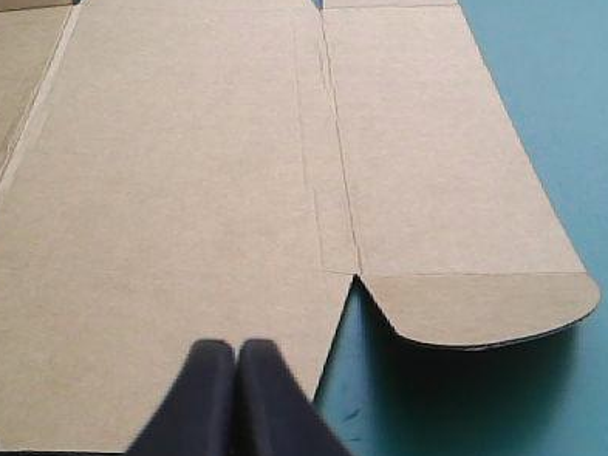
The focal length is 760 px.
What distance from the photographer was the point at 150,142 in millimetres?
433

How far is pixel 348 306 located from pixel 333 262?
2.9 centimetres

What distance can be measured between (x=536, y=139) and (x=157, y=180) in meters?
0.21

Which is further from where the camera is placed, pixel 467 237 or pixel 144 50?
pixel 144 50

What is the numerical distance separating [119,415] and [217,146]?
0.18 metres

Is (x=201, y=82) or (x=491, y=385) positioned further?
(x=201, y=82)

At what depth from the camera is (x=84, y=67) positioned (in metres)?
0.49

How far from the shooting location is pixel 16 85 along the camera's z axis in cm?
47.0

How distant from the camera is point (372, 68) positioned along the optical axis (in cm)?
49.9

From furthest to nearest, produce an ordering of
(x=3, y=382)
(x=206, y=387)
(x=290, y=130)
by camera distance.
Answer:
(x=290, y=130), (x=3, y=382), (x=206, y=387)

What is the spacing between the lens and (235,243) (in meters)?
0.37

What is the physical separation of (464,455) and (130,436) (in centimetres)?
12.3

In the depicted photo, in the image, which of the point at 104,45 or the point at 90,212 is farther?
the point at 104,45

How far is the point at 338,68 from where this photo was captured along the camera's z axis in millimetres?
498

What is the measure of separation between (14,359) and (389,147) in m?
0.23

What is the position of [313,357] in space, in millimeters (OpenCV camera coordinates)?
(4, 53, 319)

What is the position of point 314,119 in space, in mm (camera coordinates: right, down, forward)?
(6, -64, 454)

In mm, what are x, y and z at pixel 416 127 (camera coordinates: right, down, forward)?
(65, -59, 451)

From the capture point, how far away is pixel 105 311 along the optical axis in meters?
0.33

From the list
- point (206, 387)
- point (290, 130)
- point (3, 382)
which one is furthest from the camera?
point (290, 130)

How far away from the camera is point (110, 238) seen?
0.37 meters

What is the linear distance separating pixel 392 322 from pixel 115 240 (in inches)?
5.57

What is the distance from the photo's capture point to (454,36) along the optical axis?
1.745 ft
